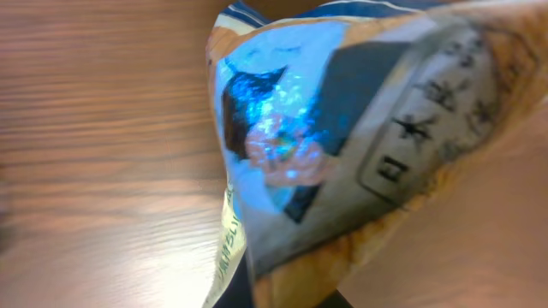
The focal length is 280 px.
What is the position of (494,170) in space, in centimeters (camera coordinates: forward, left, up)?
(33.1, -26.8, -2.1)

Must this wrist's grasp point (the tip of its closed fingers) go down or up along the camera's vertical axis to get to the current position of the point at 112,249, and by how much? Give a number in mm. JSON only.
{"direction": "down", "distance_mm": 53}

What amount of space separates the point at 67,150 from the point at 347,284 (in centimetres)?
30.5

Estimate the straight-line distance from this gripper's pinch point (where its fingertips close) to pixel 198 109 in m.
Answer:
0.185

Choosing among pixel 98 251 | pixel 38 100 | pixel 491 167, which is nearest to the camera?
pixel 38 100

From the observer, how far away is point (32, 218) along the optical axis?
233mm

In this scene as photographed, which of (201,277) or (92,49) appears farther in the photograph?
(201,277)

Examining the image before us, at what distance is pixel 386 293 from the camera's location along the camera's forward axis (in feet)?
1.042

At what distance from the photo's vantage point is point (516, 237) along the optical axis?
35.0cm

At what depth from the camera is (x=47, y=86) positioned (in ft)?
0.736

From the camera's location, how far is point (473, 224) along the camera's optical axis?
0.333 meters

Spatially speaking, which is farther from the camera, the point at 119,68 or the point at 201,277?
the point at 201,277

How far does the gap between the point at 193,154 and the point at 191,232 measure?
0.074 metres

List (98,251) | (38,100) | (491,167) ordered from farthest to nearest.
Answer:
(491,167) → (98,251) → (38,100)

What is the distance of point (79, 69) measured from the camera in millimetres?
228

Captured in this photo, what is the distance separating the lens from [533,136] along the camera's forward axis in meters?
0.337

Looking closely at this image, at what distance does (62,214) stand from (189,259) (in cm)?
11.6

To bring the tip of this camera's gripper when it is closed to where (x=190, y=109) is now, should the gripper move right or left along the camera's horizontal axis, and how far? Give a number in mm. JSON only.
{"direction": "left", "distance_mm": 73}

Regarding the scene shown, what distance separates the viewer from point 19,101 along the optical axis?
0.726 ft

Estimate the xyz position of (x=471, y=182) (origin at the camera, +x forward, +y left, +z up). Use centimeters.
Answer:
(32.6, -23.6, -3.5)

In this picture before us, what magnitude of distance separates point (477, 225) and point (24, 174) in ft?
1.552

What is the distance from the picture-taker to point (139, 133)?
24.3cm

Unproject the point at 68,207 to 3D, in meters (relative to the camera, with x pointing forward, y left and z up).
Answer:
(0.238, 0.176, -0.047)

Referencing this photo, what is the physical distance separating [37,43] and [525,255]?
0.577 m

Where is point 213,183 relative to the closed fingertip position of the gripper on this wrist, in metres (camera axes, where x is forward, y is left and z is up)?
(0.167, 0.054, 0.006)

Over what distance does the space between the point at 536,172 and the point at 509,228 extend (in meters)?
0.077

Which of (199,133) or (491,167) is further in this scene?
(491,167)
